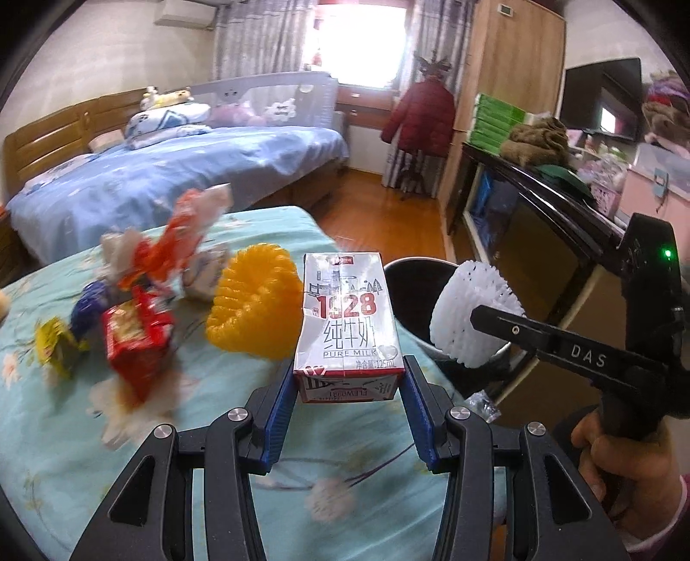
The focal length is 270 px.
depth of point (349, 89) relative to the milk carton at (347, 319), how much more
Use cm. Leave out the unit.
Answer: 183
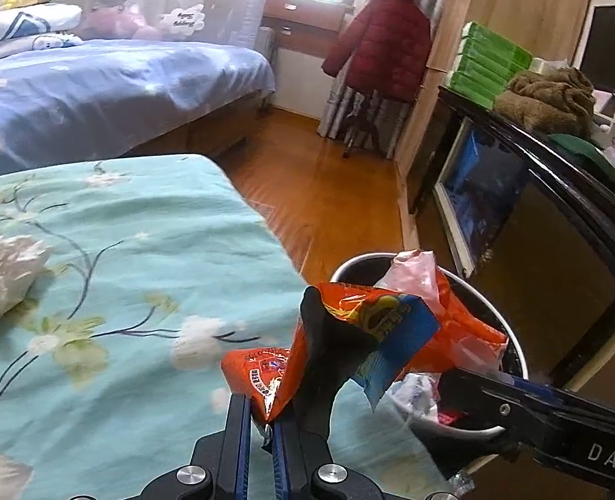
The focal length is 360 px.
depth of point (236, 239) relative to the teal floral bed at (78, 380), how much more
Use cm. Leave out the unit.
Answer: 13
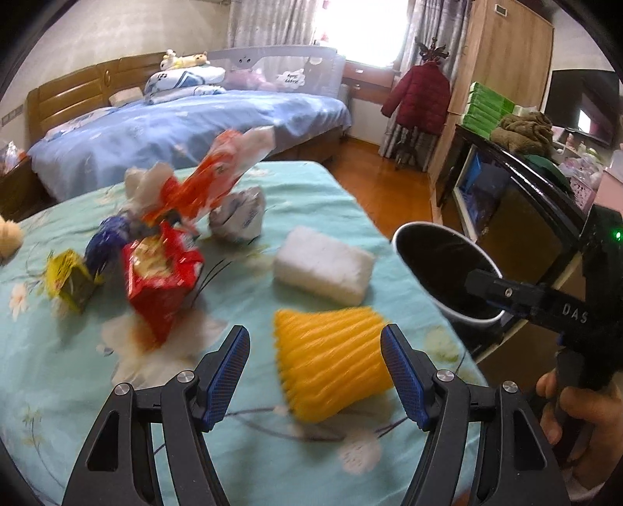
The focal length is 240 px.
depth of point (217, 186) relative to the yellow ribbed foam sleeve at (331, 362), how much more
Use cm. Leave out the unit.
Answer: 6
